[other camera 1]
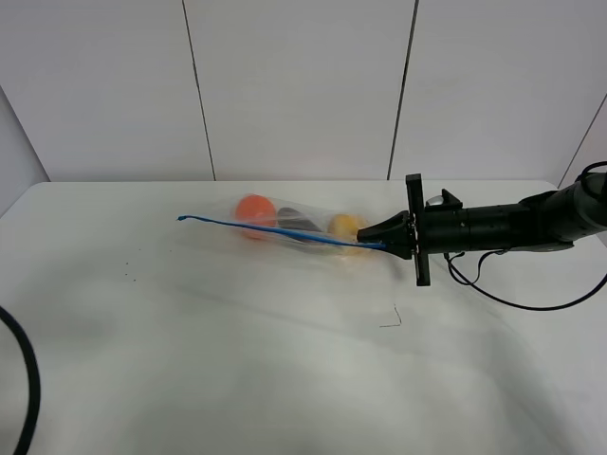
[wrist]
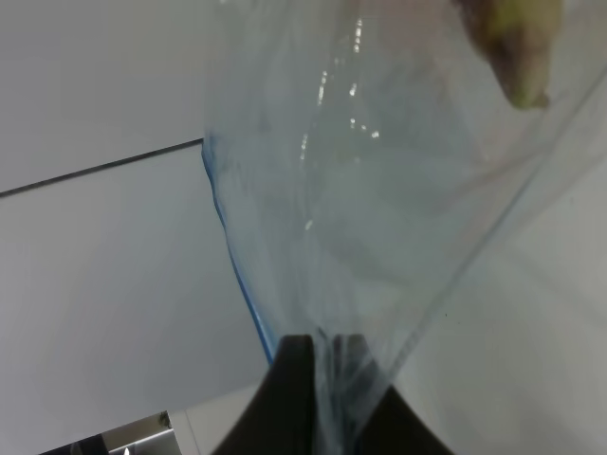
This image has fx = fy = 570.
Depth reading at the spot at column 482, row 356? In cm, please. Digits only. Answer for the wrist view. 35.4
